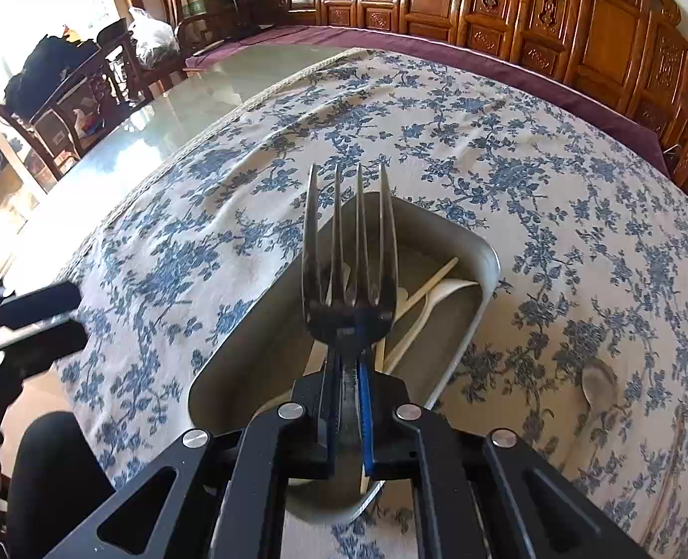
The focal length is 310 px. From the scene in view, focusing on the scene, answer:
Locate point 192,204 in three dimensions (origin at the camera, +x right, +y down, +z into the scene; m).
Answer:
(-0.177, -0.087, 0.320)

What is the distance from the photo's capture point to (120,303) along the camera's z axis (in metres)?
0.262

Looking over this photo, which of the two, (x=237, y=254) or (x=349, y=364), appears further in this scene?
(x=237, y=254)

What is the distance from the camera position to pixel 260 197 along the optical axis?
0.317m

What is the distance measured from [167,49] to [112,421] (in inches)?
72.08

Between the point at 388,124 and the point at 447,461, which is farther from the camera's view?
the point at 388,124

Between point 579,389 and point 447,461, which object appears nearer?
point 447,461

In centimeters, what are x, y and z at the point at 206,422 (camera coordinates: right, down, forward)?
(-8.7, 9.0, 16.4)

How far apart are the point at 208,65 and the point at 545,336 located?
1.524m

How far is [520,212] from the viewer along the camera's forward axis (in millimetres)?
271

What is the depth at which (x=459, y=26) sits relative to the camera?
32.33 inches

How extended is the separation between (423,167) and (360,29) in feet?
3.942

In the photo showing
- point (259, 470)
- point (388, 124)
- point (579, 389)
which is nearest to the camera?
point (259, 470)

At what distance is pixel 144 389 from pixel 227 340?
0.414ft

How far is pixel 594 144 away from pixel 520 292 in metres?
0.365

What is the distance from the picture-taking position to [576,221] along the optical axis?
0.266 metres

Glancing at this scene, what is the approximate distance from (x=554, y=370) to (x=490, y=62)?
3.446 feet

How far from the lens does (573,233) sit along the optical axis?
25.6cm

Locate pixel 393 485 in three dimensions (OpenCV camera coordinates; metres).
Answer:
(0.033, 0.138, 0.170)

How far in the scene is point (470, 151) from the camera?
1.083ft

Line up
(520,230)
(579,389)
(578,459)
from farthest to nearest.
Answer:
(520,230), (579,389), (578,459)

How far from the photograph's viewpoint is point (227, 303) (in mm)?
253

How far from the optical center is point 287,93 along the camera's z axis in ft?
1.487
